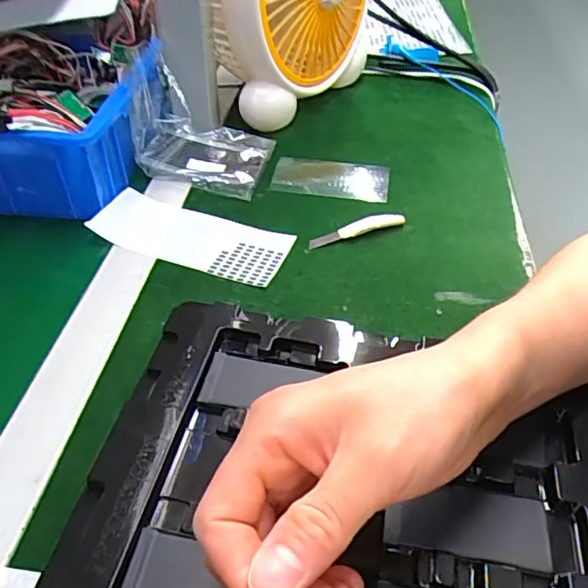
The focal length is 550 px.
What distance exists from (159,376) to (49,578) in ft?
0.374

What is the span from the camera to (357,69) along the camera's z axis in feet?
2.244

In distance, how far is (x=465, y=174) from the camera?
1.771 feet

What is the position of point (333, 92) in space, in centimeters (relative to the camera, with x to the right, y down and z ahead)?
(4.6, -23.3, 64.2)

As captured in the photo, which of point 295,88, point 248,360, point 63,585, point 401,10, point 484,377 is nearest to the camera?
point 484,377

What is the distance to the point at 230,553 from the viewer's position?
181 mm

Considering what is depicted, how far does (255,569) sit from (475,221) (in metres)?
0.390

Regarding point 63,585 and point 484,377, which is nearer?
point 484,377

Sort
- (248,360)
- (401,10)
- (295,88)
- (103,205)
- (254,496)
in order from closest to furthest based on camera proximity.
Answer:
(254,496), (248,360), (103,205), (295,88), (401,10)

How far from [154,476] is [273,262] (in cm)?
20.7

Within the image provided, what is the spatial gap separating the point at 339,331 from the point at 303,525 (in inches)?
6.87

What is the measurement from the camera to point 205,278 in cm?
42.6

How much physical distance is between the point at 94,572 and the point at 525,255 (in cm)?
38.1

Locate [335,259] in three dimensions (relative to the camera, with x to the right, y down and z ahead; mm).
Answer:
(34, -27, 447)

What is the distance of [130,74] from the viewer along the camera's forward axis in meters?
0.478

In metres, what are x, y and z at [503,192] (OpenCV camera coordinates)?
(0.196, -0.095, 0.518)

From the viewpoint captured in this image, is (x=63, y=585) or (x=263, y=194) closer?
(x=63, y=585)

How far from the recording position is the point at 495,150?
0.573 metres

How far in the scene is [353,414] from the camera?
0.198 meters

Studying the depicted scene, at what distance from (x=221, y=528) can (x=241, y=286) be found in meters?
0.252

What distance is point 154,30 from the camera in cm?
51.5

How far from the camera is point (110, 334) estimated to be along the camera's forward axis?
382mm

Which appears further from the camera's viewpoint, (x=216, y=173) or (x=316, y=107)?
(x=316, y=107)
